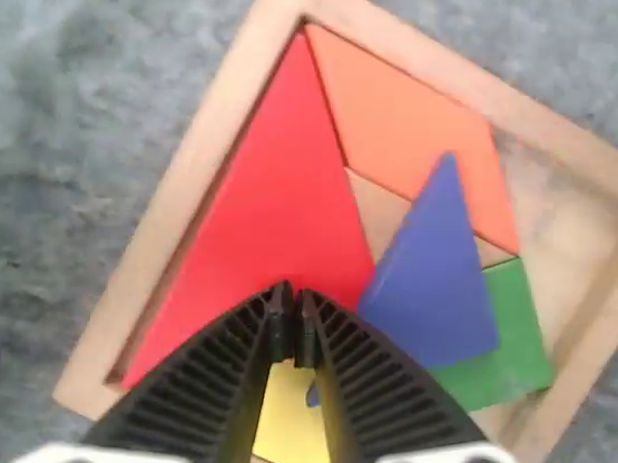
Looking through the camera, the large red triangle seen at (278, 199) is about 12.5 cm away.
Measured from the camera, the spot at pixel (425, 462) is 7.5 cm away.
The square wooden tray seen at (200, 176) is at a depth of 12.5 cm.
